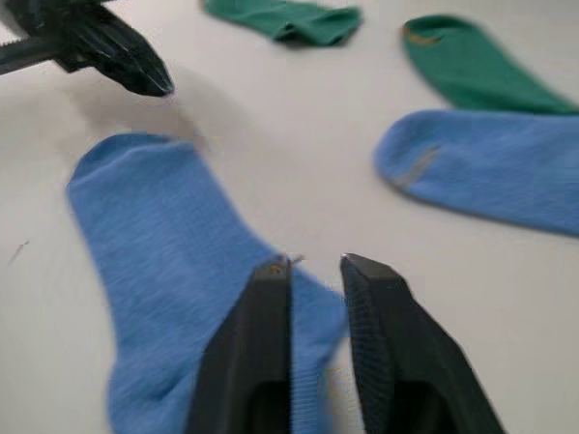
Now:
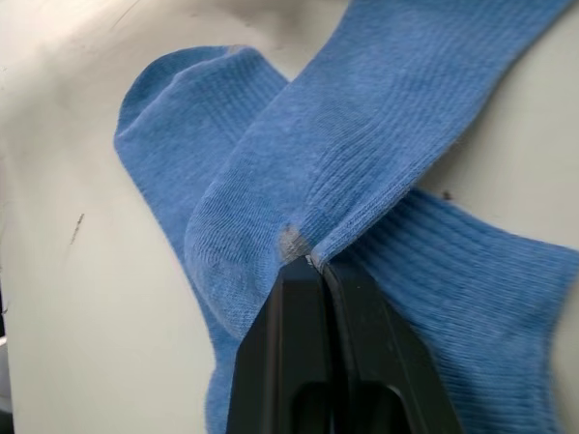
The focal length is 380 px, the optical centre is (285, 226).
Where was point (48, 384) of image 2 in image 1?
out of view
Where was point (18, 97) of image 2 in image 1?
out of view
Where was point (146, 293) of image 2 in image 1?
[69, 309]
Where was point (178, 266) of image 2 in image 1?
[100, 289]
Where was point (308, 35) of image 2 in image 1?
[225, 141]
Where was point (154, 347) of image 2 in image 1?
[70, 348]
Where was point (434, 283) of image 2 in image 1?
hidden
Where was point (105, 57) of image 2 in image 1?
[58, 124]
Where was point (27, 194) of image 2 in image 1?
out of view
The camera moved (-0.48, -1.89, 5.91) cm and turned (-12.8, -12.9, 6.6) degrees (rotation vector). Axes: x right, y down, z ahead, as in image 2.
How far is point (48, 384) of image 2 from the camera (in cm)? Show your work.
Same point in image 1: out of view, so can't triangulate
Estimated depth ≈ 13.8 cm
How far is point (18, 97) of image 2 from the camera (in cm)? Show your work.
Same point in image 1: out of view, so can't triangulate
Estimated depth ≈ 25.6 cm
